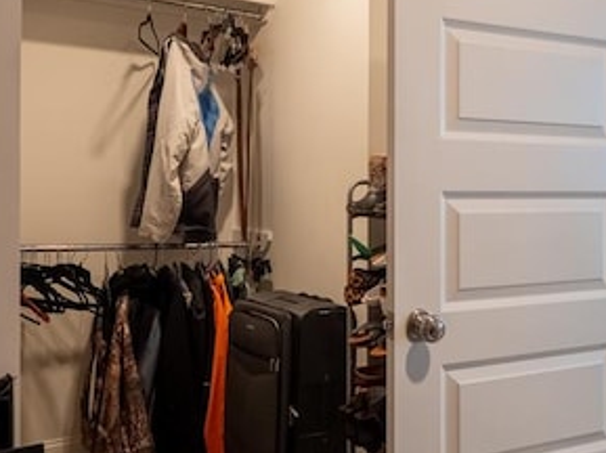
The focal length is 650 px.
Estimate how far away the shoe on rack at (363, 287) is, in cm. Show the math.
Opposite edges: (345, 286), (382, 286)
True size ≈ 12.3 cm
Size in the image = 382 − 345 = 37 px
Depth = focal length × true size / size in the image = 650 × 12.3 / 37 = 216.1 cm
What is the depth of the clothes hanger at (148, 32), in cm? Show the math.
Opposite edges: (145, 11), (158, 54)
True size ≈ 21.4 cm
Size in the image = √((158 − 145)² + (54 − 11)²) = 45 px
Depth = focal length × true size / size in the image = 650 × 21.4 / 45 = 309.1 cm
